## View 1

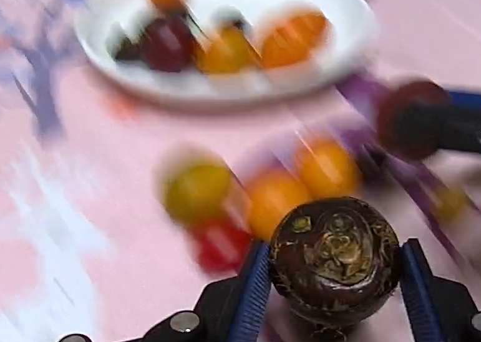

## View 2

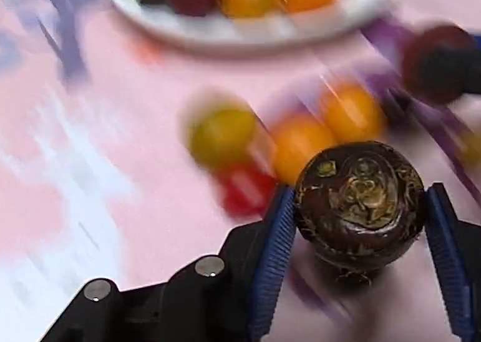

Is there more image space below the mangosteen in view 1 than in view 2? no
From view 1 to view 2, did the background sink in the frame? no
